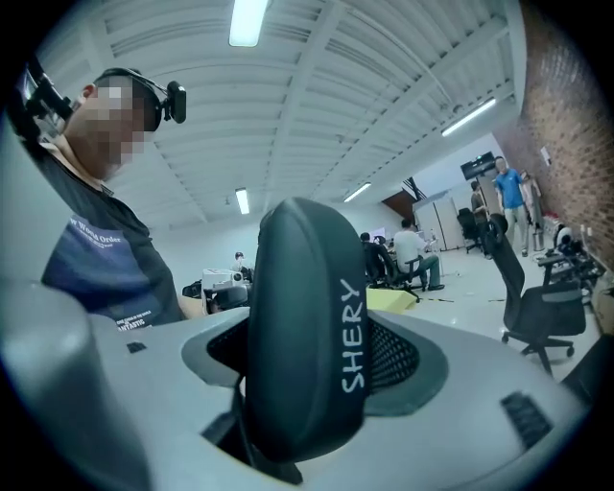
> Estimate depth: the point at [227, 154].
74.9 inches
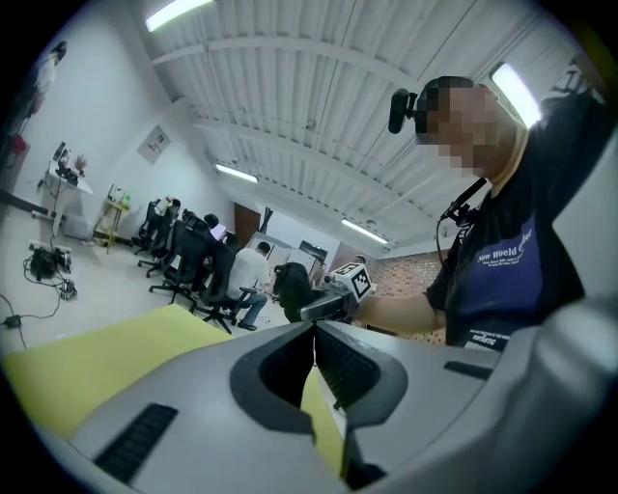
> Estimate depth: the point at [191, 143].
89.8 inches
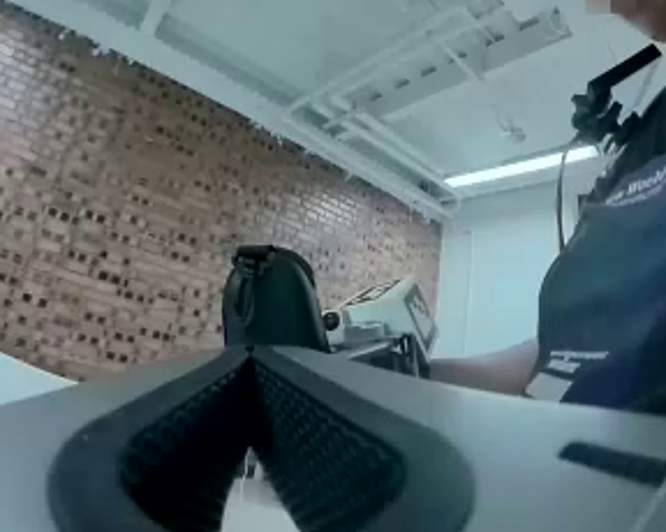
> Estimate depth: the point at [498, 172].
111.2 inches
